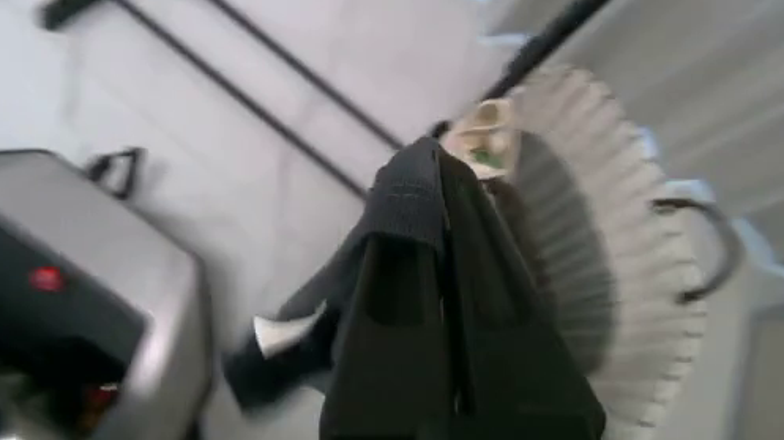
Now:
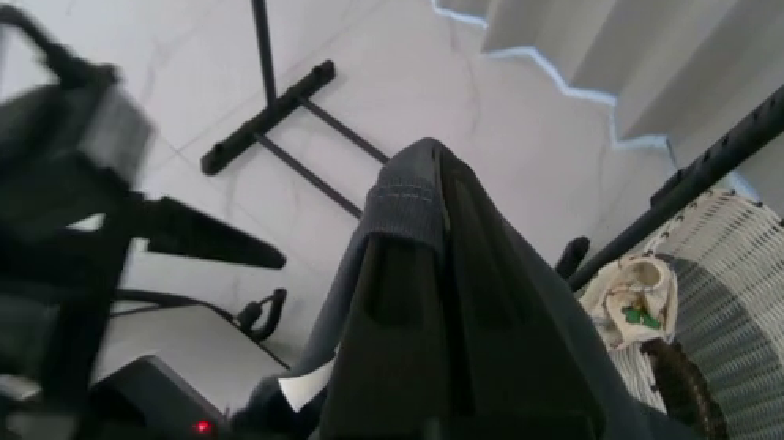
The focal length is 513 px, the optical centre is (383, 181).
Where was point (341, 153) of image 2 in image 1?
[207, 21]
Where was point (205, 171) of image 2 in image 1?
[43, 24]
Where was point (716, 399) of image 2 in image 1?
[544, 255]
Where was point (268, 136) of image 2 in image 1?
out of view
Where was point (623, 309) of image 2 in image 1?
[470, 151]
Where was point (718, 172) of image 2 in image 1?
[562, 34]
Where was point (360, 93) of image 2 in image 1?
out of view
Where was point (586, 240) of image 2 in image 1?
[448, 124]
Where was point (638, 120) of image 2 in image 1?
[504, 15]
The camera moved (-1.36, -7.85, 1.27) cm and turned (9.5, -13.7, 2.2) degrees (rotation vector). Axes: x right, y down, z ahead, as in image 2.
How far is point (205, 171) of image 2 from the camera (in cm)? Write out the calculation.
Same point in image 1: (43, 24)
Lens distortion: small
With the camera's turn undone = (43, 24) rotated by (-9.5, 13.7, -2.2) degrees = (202, 135)
Parallax in y = 135 - 171 = -36 px
Pixels from centre = 135 - 181 = -46 px
Depth = (focal length * move down - pixels from centre * move ahead) / parallax = (513 * (-7.85) - (-46) * 1.27) / (-36) = (-4027.05 - (-58.42)) / (-36) = -3968.63 / (-36) = 110.2 cm
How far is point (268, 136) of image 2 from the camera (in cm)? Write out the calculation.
Same point in image 1: out of view, so can't triangulate
Estimated depth: about 116.5 cm
